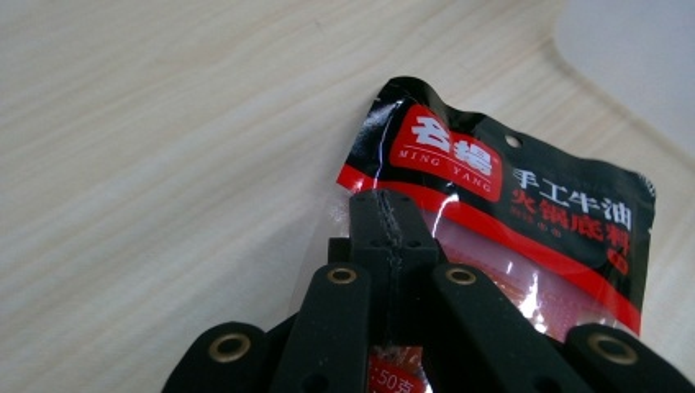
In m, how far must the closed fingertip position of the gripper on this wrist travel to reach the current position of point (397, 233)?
0.031

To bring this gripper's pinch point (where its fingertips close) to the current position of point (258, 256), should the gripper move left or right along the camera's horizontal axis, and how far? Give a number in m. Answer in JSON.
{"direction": "left", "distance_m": 0.042}

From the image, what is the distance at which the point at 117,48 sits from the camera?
162mm

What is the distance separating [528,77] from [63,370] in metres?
0.213

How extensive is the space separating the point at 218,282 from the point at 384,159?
0.072 metres

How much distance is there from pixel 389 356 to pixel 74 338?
0.335 feet

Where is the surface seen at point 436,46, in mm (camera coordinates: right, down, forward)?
(44, -72, 170)

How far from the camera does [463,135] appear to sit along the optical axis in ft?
0.439

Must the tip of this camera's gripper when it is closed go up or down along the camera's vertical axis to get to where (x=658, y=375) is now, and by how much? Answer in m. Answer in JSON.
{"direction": "down", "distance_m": 0.019}

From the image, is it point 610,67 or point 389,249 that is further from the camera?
point 610,67

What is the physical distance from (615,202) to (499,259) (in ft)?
0.219

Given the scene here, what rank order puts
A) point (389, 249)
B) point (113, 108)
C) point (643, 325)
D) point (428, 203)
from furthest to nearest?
point (113, 108), point (643, 325), point (428, 203), point (389, 249)

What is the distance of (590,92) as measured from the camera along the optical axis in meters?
0.164

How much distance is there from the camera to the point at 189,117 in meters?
0.149

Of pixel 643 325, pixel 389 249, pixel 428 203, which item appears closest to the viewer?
pixel 389 249

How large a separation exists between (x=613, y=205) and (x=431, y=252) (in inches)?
3.75

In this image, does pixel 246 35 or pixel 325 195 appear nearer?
pixel 325 195

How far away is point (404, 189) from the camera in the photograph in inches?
4.33

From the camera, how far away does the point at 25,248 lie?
0.407 feet

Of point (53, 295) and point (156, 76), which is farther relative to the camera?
point (156, 76)

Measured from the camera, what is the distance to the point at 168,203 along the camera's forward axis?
13.3 cm

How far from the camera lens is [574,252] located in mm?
118

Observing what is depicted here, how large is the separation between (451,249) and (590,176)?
0.079 m

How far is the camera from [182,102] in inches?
5.96

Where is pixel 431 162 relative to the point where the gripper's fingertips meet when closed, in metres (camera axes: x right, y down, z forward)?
(0.019, -0.018, 0.011)

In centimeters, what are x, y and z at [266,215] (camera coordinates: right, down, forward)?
(-3.0, 0.7, 13.3)

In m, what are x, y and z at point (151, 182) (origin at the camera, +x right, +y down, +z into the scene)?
(-0.075, -0.005, 0.136)
